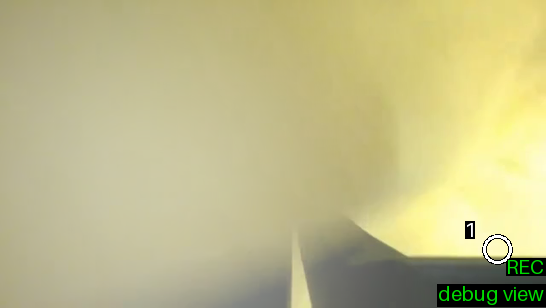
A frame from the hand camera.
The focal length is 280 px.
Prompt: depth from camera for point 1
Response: 13.5 cm

